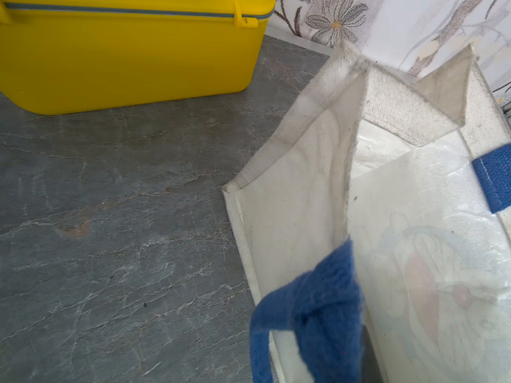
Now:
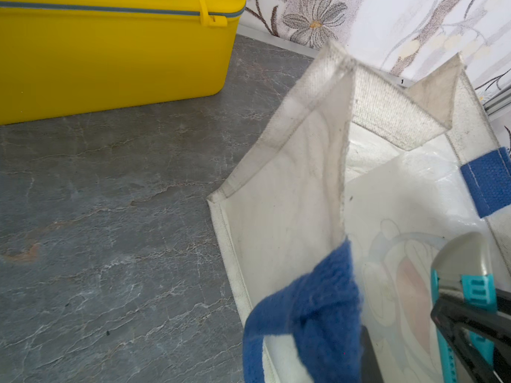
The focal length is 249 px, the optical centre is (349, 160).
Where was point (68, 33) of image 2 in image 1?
[122, 33]
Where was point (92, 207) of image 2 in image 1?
[134, 191]
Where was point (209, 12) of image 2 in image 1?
[242, 15]
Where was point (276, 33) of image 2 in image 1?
[298, 34]
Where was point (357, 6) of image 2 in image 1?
[378, 7]
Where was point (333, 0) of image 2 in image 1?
[355, 1]
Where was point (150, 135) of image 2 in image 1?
[184, 128]
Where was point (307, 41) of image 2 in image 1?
[328, 41]
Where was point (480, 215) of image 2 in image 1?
[492, 210]
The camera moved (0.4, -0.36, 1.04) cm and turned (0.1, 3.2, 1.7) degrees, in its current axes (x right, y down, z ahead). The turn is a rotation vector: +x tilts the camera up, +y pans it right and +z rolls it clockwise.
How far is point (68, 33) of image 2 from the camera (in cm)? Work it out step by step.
Same point in image 1: (122, 33)
Lens distortion: small, but non-square pixels can throw off triangulation
Depth: about 15.7 cm
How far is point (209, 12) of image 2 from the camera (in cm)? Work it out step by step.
Same point in image 1: (242, 15)
Lens distortion: small, but non-square pixels can throw off triangulation
Depth: about 18.8 cm
